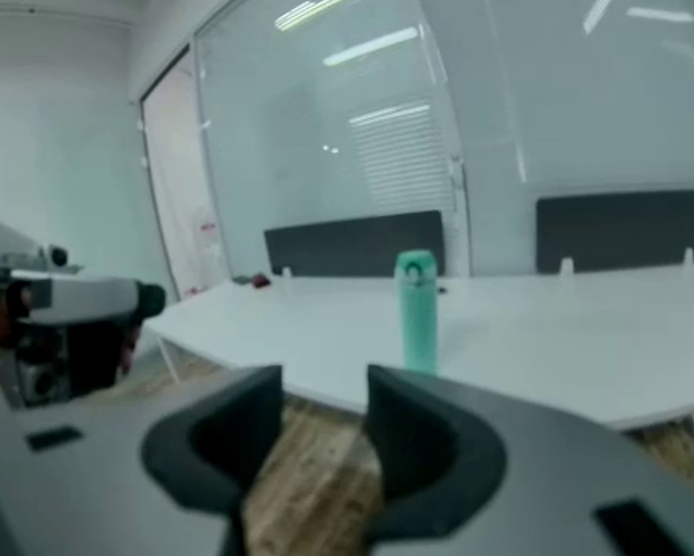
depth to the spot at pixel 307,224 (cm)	97.4
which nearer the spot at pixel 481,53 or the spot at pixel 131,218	spot at pixel 481,53
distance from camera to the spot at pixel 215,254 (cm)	215.9
